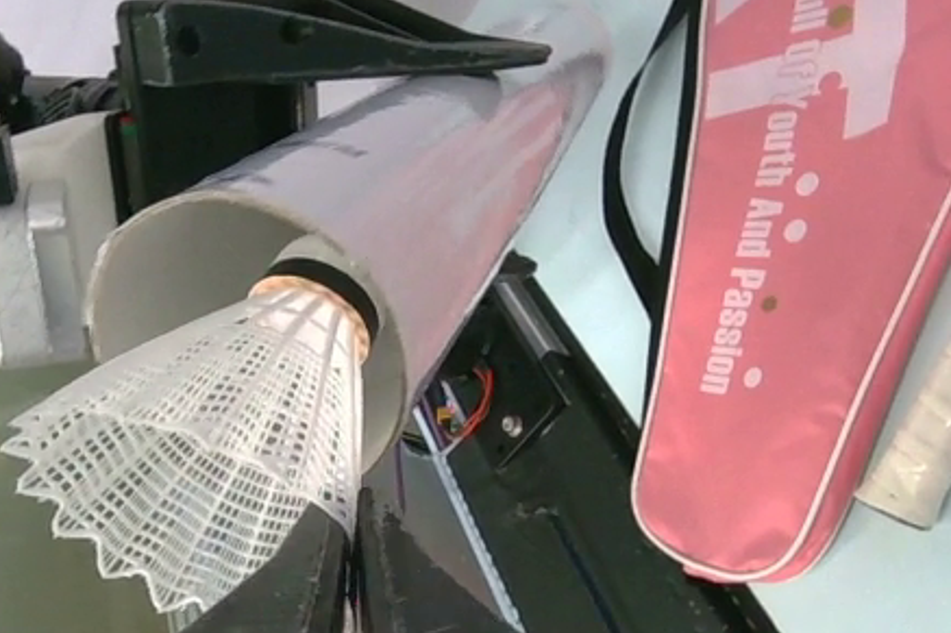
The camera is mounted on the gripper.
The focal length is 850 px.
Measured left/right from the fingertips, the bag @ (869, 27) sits 250 mm right.
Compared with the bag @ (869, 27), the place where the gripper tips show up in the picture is lower.
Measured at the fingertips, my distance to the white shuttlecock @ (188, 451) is 31 mm.
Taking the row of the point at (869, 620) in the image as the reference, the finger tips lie above it.
